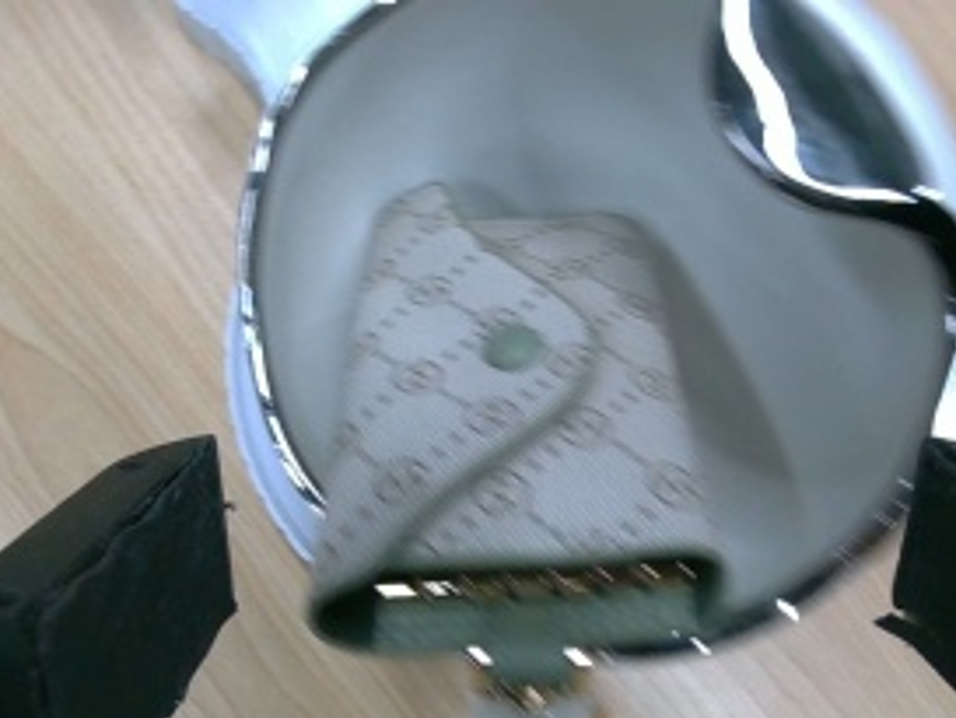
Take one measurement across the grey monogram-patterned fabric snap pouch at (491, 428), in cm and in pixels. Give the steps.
Real size ≈ 5.9 cm
Opposite edges: (343, 411), (691, 452)
Size in the image = √((691 − 343)² + (452 − 411)²) = 350 px
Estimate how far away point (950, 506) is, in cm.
8.4
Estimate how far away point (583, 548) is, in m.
0.11
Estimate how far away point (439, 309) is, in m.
0.15
